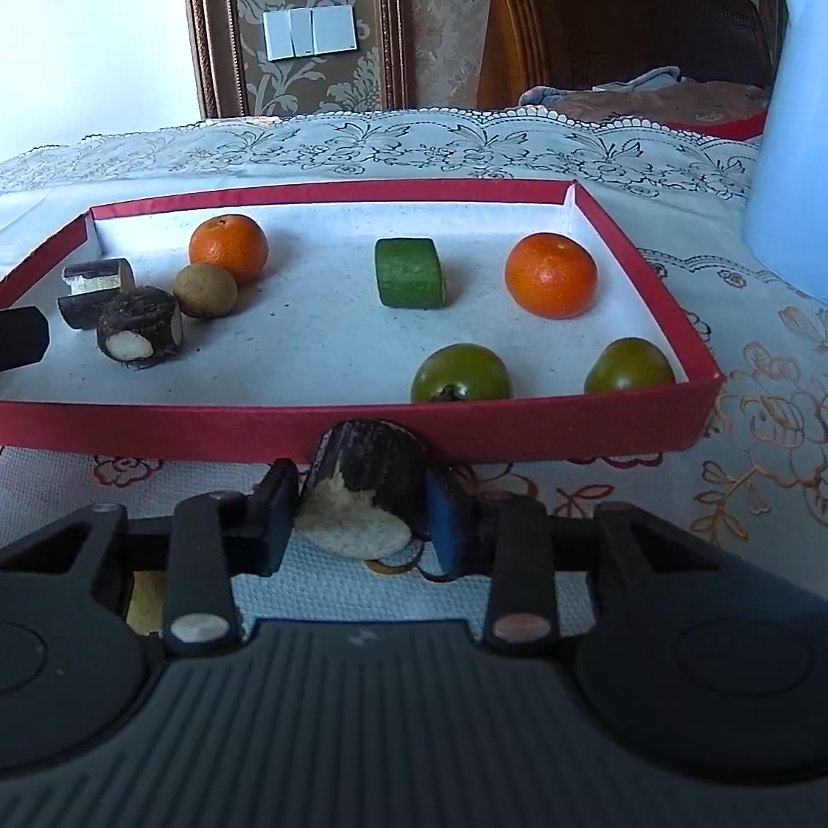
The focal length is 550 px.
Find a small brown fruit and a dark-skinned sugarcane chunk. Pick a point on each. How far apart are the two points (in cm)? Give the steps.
Small brown fruit: at (207, 291), depth ≈ 25.7 cm
Dark-skinned sugarcane chunk: at (362, 507), depth ≈ 12.0 cm
Gap across the image ≈ 9.5 cm
Depth gap = 25.7 − 12.0 = 13.7 cm
Total distance = √(gap across the image² + depth gap²) = √(9.5² + 13.7²) = 16.7 cm
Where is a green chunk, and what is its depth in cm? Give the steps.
Position in the image: (407, 264)
Edges: (407, 239), (412, 308)
Apparent span = √((412 − 407)² + (308 − 239)²) = 69 px
Physical span ≈ 3.1 cm
Distance = focal length × physical span ÷ apparent span = 550 × 3.1 ÷ 69 = 24.7 cm
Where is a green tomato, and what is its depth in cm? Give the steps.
Position in the image: (465, 370)
Edges: (416, 374), (507, 370)
Apparent span = √((507 − 416)² + (374 − 370)²) = 91 px
Physical span ≈ 3.0 cm
Distance = focal length × physical span ÷ apparent span = 550 × 3.0 ÷ 91 = 18.1 cm
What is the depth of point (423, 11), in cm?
101.2
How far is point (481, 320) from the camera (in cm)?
25.0
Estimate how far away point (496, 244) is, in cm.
30.7
